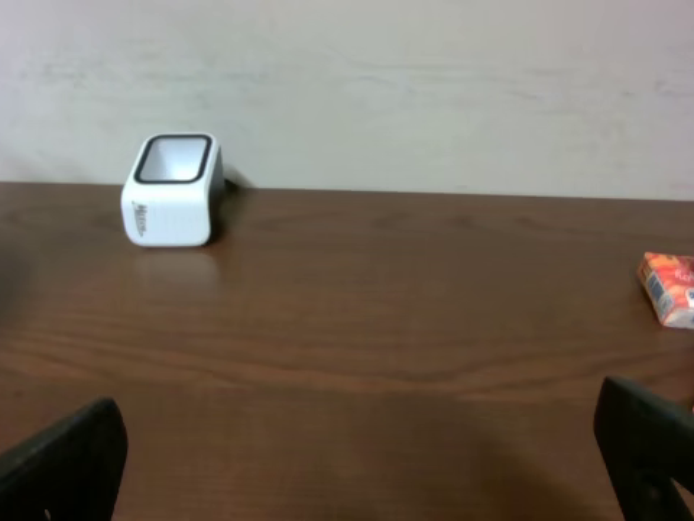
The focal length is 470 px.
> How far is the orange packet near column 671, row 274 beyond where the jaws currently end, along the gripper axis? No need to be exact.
29 centimetres
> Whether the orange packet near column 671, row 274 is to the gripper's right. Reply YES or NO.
YES
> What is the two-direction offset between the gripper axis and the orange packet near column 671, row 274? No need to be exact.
right: 28 centimetres and down: 11 centimetres
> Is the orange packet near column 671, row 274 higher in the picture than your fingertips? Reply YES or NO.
YES
